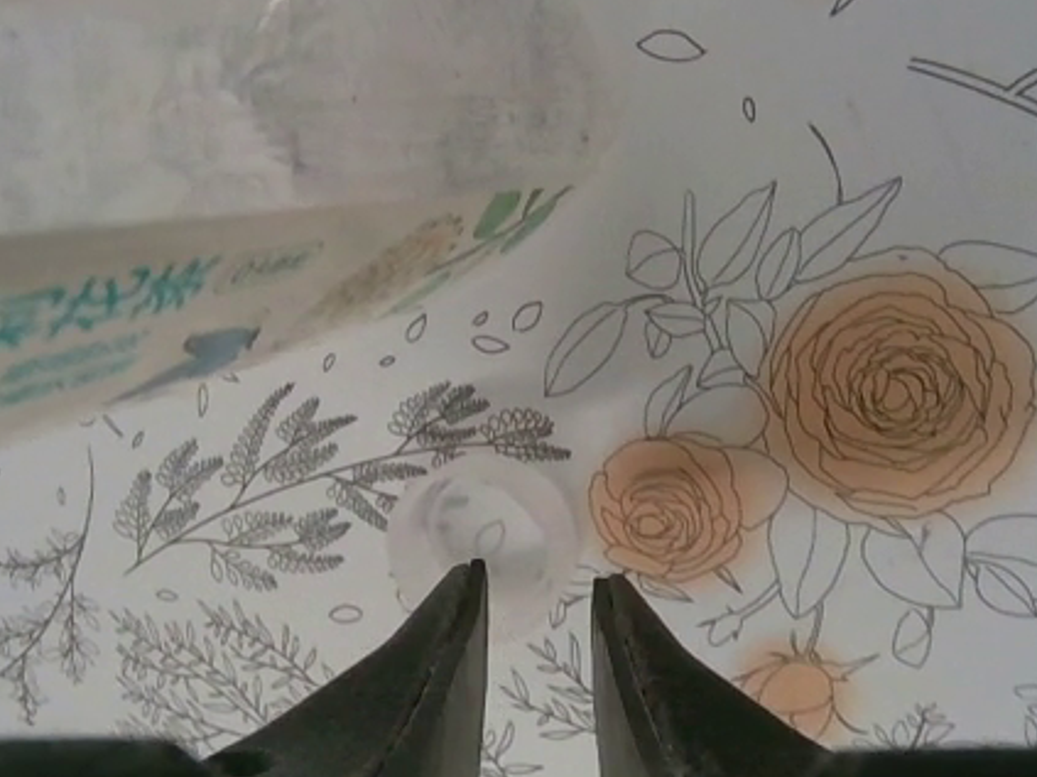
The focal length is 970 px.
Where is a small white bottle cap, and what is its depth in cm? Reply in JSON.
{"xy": [486, 508], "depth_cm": 17.7}
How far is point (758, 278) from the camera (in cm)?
14.7
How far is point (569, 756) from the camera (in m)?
0.187
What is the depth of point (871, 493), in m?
0.150
